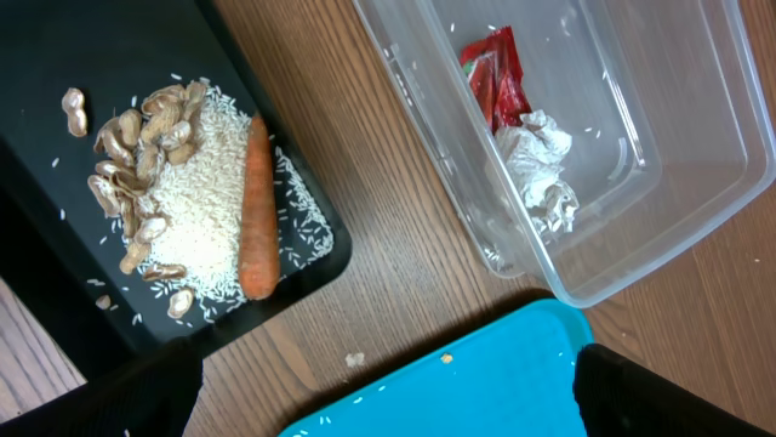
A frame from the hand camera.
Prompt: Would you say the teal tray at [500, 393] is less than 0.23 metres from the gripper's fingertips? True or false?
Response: false

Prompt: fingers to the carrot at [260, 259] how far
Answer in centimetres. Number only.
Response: 18.9

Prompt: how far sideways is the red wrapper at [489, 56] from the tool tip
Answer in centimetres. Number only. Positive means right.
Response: 7.3

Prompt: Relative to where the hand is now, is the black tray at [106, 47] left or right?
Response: left

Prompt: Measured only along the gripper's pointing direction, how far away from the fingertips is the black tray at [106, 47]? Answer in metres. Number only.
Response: 0.206

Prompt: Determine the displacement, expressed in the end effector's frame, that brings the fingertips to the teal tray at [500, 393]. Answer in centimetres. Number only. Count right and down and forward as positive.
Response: [9.9, 22.5, 17.9]

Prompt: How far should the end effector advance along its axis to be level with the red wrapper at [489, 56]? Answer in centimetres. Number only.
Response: 24.4

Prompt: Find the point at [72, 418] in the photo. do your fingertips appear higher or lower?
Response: higher

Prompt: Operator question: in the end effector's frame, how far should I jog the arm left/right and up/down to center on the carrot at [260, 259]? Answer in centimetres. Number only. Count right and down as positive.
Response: [-8.7, 6.7]

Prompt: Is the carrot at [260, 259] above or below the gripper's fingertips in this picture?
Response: above

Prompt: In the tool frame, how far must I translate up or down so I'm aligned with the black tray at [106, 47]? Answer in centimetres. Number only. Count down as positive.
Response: -6.1

